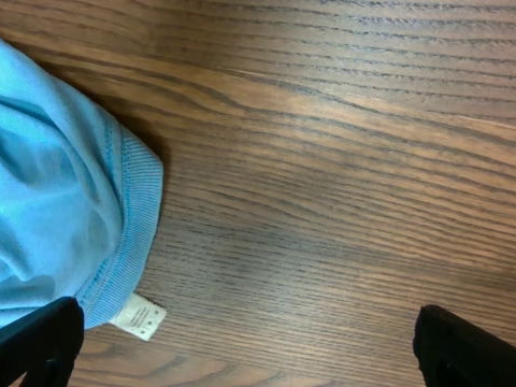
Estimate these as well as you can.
To be in line with the light blue garment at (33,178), the fingertips should slide 99 mm left.
Moving straight along its axis, the tool tip reaches the level of the light blue garment after 75 mm.
